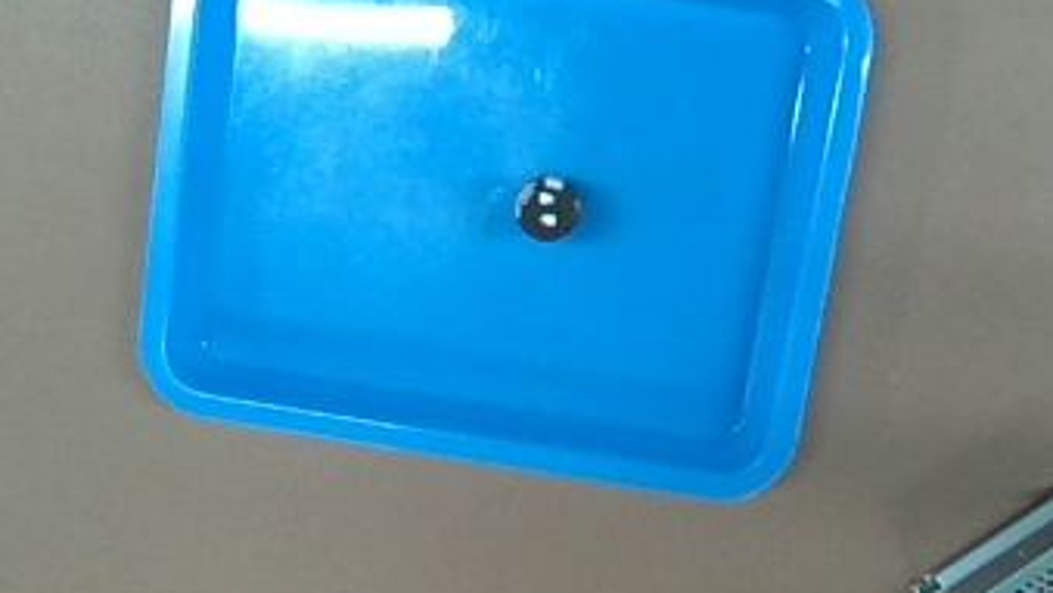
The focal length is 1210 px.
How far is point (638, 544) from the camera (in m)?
0.643
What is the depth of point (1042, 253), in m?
0.610
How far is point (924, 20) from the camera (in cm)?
59.3
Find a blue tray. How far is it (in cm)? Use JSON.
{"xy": [368, 268], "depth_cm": 62.2}
